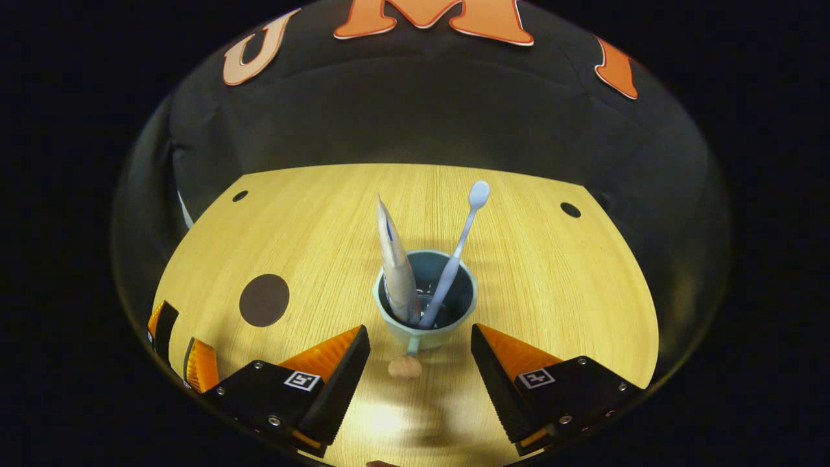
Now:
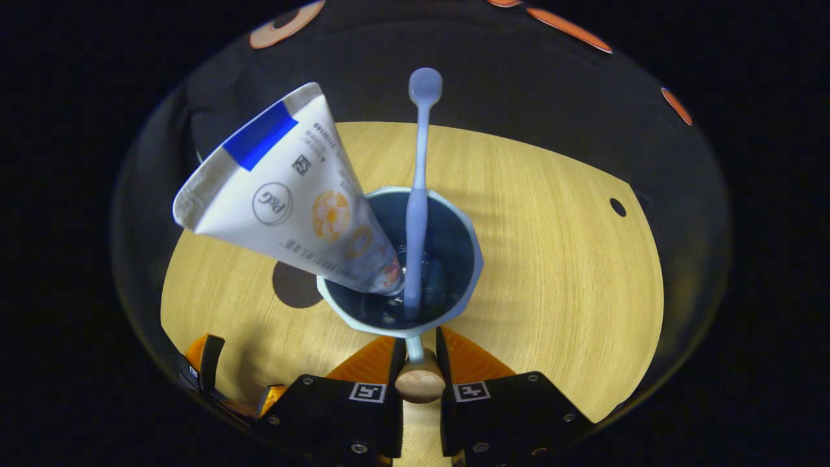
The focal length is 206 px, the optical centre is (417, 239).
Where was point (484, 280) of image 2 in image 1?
hidden
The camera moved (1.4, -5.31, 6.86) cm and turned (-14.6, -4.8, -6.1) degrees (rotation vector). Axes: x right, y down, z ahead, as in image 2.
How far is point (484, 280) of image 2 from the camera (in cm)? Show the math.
Match in image 1: hidden, so can't triangulate
Depth ≈ 19.3 cm
